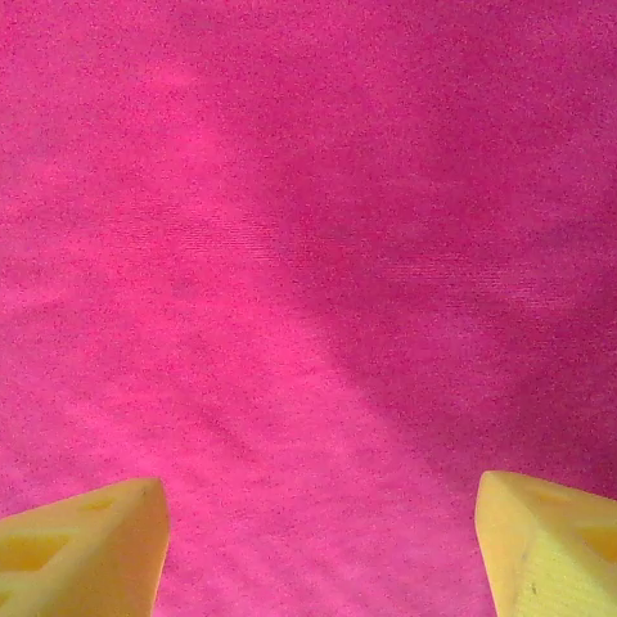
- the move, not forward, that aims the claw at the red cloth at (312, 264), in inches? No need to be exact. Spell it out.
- left zero inches; up one inch
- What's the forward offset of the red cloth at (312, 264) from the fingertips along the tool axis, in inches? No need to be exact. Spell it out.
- two inches
